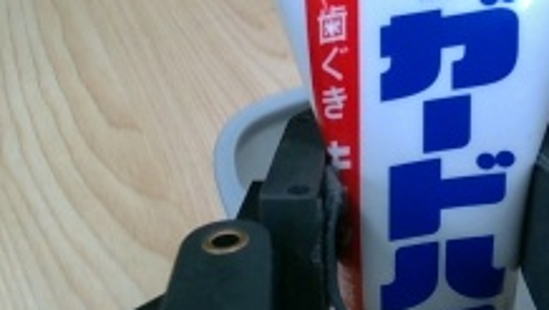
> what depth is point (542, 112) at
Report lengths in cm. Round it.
Point (542, 112) sits about 7 centimeters away.
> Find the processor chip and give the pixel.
I can't find the processor chip in this picture.
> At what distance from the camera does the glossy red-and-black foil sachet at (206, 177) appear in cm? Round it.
This image doesn't seem to have a glossy red-and-black foil sachet in it.
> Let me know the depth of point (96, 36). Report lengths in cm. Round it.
Its depth is about 37 centimeters.
